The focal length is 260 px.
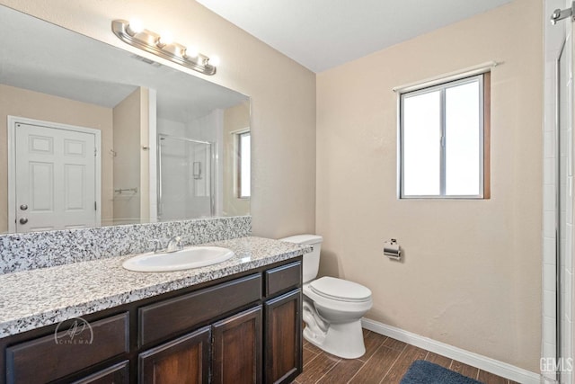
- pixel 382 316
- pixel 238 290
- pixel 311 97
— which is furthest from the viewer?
pixel 311 97

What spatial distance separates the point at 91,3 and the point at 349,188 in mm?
2125

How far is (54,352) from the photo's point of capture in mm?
754

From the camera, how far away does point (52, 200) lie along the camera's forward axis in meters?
1.20

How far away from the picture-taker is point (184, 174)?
1699 mm

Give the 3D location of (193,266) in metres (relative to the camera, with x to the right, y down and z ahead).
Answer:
(-0.40, 0.32, 1.14)

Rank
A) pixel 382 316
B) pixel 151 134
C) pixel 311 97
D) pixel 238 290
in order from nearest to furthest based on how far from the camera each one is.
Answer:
pixel 238 290, pixel 151 134, pixel 382 316, pixel 311 97

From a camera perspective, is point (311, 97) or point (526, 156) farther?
point (311, 97)

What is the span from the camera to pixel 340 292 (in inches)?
76.0

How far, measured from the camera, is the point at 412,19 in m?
1.86

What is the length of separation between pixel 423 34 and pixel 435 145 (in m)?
0.85

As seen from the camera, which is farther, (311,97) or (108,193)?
(311,97)

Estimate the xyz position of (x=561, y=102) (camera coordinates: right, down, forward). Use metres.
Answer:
(1.42, -0.46, 1.36)

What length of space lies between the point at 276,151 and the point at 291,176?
0.29 m

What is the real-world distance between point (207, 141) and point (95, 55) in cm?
73

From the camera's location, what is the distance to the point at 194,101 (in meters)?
1.75

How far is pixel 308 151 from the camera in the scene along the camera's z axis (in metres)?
2.62

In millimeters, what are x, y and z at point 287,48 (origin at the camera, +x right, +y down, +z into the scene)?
(-4, -1223, 2246)

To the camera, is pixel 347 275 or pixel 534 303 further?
pixel 347 275

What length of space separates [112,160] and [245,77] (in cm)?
114

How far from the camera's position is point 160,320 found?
38.2 inches

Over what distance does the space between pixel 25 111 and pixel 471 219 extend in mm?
2581

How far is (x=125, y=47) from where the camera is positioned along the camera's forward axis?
4.67 feet
